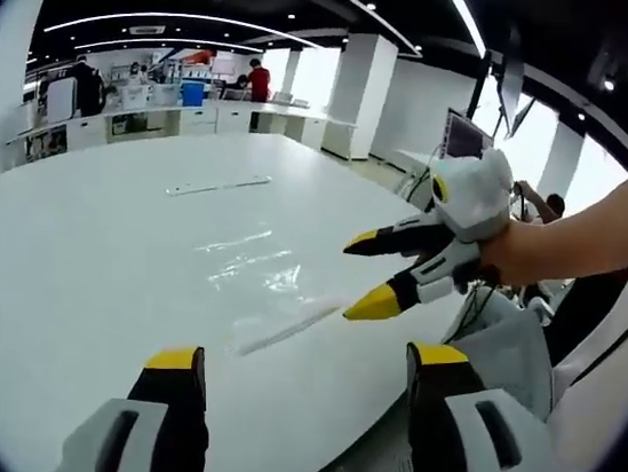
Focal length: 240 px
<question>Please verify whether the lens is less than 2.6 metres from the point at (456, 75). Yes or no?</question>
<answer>No</answer>
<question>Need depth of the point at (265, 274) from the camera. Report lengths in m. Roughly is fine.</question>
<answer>Approx. 0.37 metres</answer>
